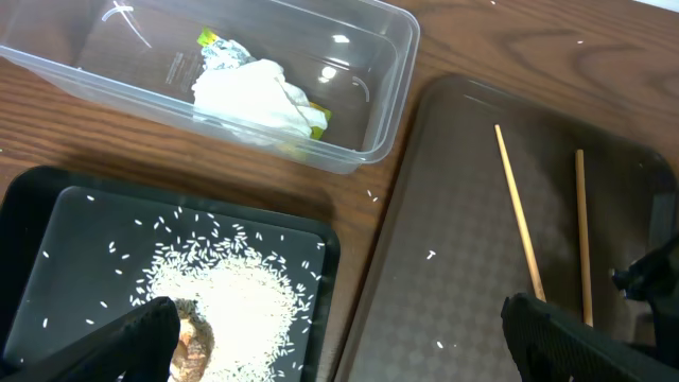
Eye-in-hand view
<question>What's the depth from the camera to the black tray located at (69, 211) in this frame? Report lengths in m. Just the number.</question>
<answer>0.310</answer>
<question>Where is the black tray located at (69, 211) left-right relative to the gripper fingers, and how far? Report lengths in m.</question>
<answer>0.248 to the left</answer>
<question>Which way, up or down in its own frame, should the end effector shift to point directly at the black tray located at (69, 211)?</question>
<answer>down</answer>
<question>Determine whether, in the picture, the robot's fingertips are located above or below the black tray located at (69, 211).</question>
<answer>below</answer>
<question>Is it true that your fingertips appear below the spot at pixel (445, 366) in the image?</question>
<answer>no</answer>
